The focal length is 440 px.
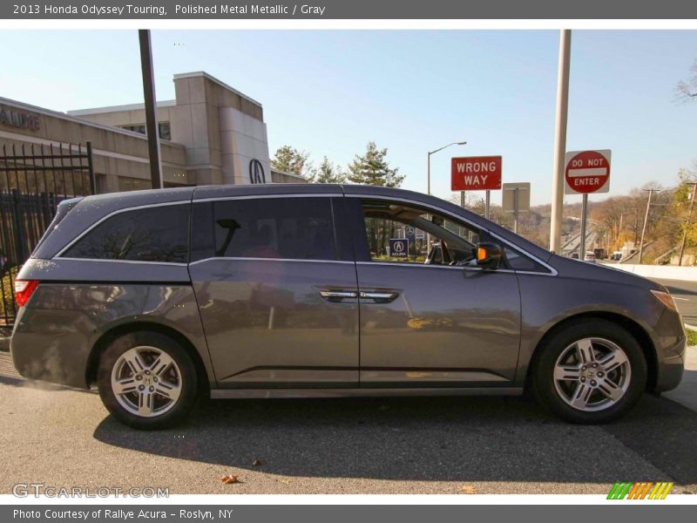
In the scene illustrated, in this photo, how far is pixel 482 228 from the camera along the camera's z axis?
3512 millimetres

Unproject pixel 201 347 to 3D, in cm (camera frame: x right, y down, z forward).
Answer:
(-111, 65, 331)

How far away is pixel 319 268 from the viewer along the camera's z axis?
3324 millimetres

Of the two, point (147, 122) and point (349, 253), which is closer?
point (349, 253)

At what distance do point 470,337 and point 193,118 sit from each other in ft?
50.0

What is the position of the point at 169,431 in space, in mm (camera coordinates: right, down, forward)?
(-1396, 1328, 3418)

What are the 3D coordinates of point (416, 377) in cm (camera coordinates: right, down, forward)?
(52, 89, 334)

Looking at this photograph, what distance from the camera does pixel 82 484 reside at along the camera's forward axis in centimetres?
277

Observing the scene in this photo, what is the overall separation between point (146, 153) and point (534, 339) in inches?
611

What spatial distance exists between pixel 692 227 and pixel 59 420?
52.5 metres

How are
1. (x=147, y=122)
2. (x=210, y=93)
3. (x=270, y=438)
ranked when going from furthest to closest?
(x=210, y=93) > (x=147, y=122) > (x=270, y=438)

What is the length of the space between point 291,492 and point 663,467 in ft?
7.87

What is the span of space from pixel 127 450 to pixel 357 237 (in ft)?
7.52

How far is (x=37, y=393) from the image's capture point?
4.37 metres

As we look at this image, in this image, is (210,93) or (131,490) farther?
(210,93)

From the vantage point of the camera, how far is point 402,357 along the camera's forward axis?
3.30m

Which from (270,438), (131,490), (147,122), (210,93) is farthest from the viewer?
(210,93)

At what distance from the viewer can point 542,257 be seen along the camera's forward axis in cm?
345

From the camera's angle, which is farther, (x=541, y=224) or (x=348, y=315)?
(x=541, y=224)

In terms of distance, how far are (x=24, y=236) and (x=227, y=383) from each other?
4889mm

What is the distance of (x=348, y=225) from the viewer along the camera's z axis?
11.4 feet

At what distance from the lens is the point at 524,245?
11.4 feet

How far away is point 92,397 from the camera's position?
165 inches
